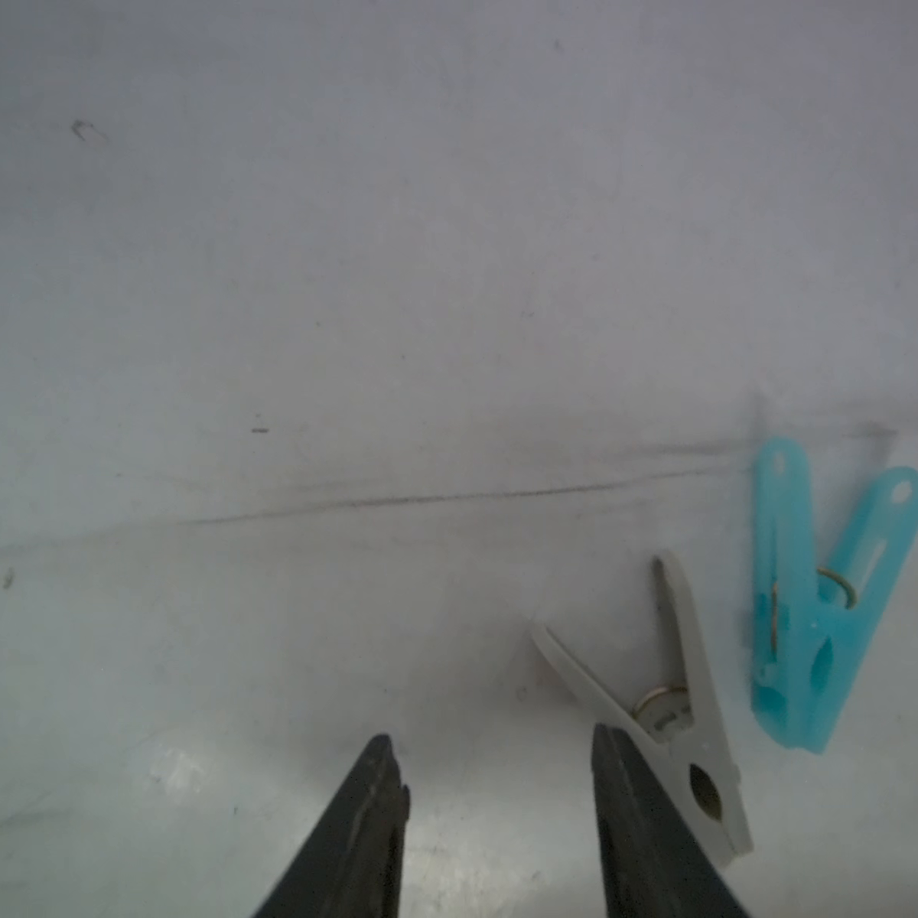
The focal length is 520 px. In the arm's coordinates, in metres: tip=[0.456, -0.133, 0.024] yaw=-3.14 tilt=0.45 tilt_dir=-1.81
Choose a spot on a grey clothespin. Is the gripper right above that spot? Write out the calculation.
Grey clothespin: pixel (672, 716)
Going straight down, the gripper lands at: (473, 713)
Error right in the picture ~ 0.042 m
Error up in the picture ~ 0.000 m
Picture right, in the arm's axes = (cos(yaw), sin(yaw)) = (cos(-3.14), sin(-3.14)) = (-1.000, -0.002)
Picture up, in the arm's axes = (-sin(yaw), cos(yaw)) = (0.002, -1.000)
Move = error right * picture right + error up * picture up = 0.042 * (-1.000, -0.002) + 0.000 * (0.002, -1.000) = (-0.042, 0.000) m
Target = tip + move = (0.456, -0.133) + (-0.042, 0.000) = (0.414, -0.133) m
Distance to move = sqrt((-0.042)**2 + 0.000**2) = 0.042 m
Lined up (within 0.02 m)? 0.042 >= 0.02, so no
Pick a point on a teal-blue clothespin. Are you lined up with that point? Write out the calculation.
Teal-blue clothespin: pixel (822, 605)
Going straight down, the gripper lands at: (473, 713)
Error right in the picture ~ 0.075 m
Error up in the picture ~ 0.021 m
Picture right, in the arm's axes = (cos(yaw), sin(yaw)) = (cos(-3.14), sin(-3.14)) = (-1.000, -0.002)
Picture up, in the arm's axes = (-sin(yaw), cos(yaw)) = (0.002, -1.000)
Move = error right * picture right + error up * picture up = 0.075 * (-1.000, -0.002) + 0.021 * (0.002, -1.000) = (-0.075, -0.021) m
Target = tip + move = (0.456, -0.133) + (-0.075, -0.021) = (0.381, -0.154) m
Distance to move = sqrt((-0.075)**2 + (-0.021)**2) = 0.078 m
Lined up (within 0.02 m)? 0.078 >= 0.02, so no
